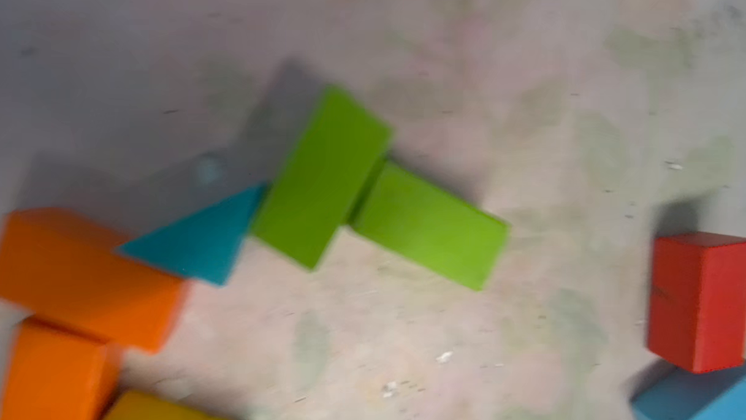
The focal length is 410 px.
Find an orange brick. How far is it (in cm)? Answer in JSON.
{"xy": [59, 271], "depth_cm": 13.9}
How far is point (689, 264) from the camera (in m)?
0.196
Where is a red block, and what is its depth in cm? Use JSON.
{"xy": [700, 284], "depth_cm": 19.1}
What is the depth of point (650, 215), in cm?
21.2
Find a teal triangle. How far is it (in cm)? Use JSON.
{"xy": [194, 248], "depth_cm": 14.6}
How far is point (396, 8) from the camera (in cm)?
17.2
